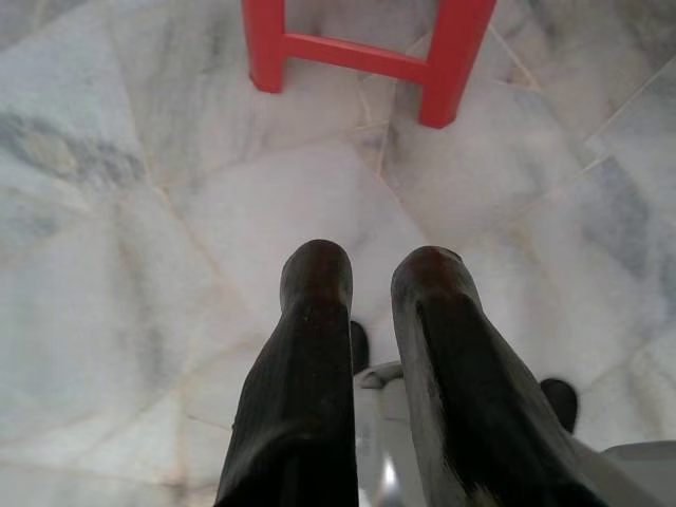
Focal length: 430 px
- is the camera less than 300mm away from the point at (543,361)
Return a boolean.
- false
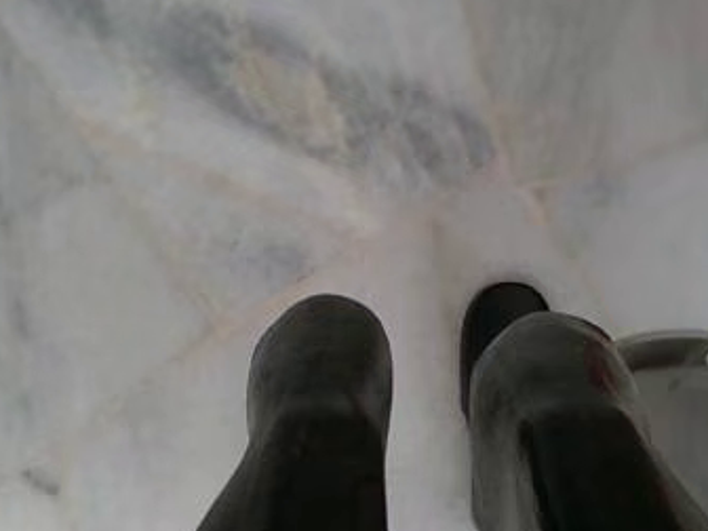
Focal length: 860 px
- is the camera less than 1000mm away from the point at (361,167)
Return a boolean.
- true
